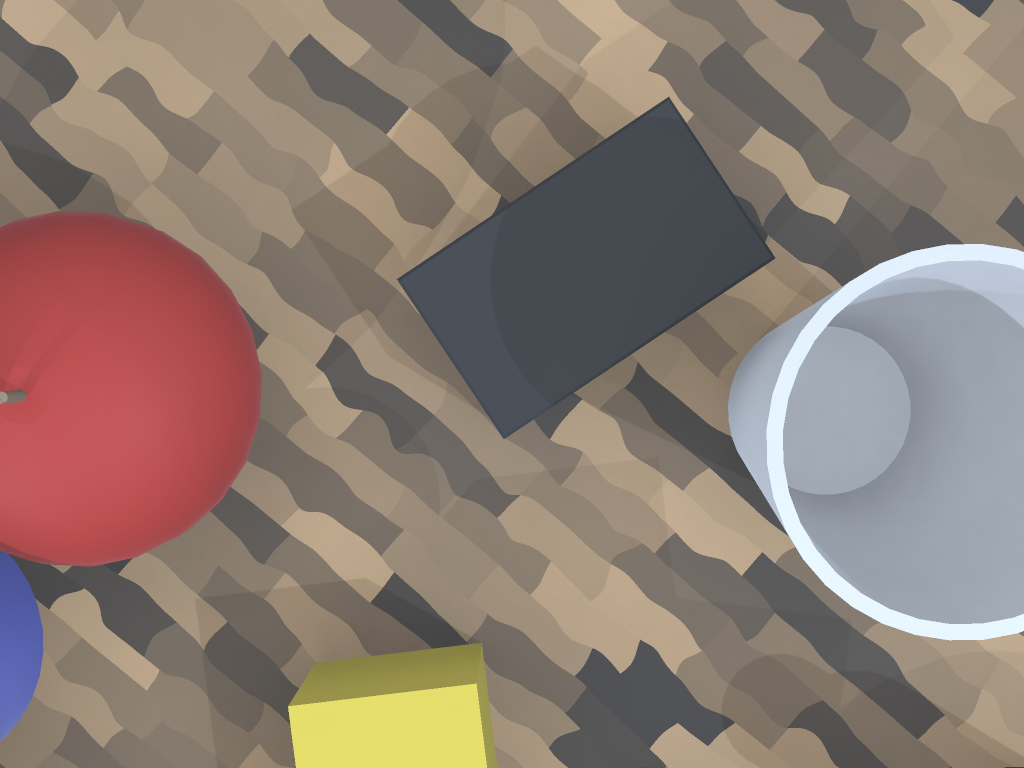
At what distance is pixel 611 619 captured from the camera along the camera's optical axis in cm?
35.4

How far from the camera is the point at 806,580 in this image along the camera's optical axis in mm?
353

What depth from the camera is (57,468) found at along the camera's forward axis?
0.28 m

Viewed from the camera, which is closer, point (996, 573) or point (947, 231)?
point (996, 573)

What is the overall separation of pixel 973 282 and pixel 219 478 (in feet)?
0.56

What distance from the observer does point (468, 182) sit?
13.77 inches

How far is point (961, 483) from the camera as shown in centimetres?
30.6

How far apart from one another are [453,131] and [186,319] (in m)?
0.10

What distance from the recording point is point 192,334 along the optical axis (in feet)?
0.95

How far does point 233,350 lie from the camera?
301 mm

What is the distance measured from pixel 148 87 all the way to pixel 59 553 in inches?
5.12

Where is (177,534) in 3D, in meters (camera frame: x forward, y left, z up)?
(0.308, 0.079, -0.035)

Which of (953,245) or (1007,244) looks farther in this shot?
(1007,244)

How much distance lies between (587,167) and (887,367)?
102 mm

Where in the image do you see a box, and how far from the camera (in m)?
[586, 268], 0.307 m

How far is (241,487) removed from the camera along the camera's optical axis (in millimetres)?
353

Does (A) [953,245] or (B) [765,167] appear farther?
(B) [765,167]

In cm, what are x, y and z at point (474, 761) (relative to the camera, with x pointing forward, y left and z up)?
(31.3, 0.9, -9.0)
